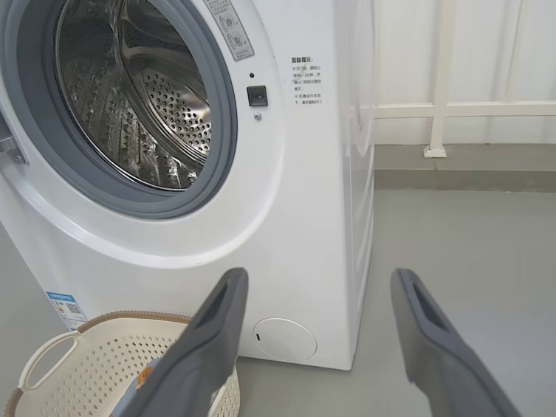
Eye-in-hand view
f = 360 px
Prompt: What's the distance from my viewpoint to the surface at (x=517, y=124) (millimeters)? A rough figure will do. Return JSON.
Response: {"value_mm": 1108}

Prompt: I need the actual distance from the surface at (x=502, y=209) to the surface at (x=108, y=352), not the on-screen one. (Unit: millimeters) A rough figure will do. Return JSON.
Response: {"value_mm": 990}

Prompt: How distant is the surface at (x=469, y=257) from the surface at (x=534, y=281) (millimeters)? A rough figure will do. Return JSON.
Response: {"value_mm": 136}

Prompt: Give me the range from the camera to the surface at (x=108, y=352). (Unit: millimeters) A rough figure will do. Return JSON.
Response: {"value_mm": 602}

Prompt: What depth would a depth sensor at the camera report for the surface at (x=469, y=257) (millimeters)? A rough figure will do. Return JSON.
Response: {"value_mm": 798}

